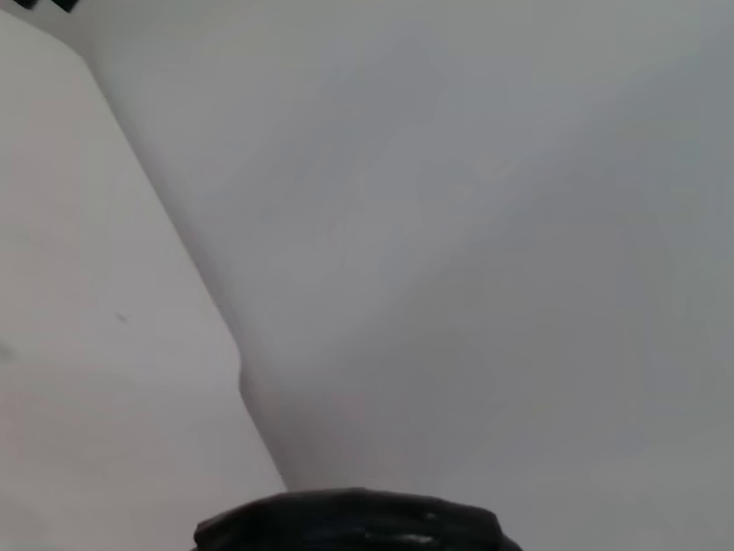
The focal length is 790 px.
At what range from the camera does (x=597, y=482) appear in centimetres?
41.1

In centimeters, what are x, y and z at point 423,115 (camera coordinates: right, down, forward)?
(3.8, -10.7, 53.2)

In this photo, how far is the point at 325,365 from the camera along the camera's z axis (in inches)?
21.18

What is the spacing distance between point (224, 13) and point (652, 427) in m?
0.492

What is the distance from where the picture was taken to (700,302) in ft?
1.305

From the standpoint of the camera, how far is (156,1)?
2.465 ft

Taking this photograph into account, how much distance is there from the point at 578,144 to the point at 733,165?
86mm

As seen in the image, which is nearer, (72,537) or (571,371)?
(72,537)

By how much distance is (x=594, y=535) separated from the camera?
0.406 metres

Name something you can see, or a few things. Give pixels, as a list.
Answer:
- ribbed black handle (365,538)

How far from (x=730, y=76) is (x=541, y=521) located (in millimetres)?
253

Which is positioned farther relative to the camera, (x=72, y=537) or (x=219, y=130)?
(x=219, y=130)

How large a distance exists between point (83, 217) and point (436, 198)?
0.250 m

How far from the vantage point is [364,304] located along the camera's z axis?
1.737 feet

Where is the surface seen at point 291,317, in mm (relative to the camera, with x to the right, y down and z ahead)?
(-54, 30, 567)

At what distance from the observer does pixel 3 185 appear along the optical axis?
0.521 metres

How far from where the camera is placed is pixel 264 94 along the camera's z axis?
0.635 m

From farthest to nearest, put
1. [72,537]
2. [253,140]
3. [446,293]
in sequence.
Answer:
[253,140], [446,293], [72,537]
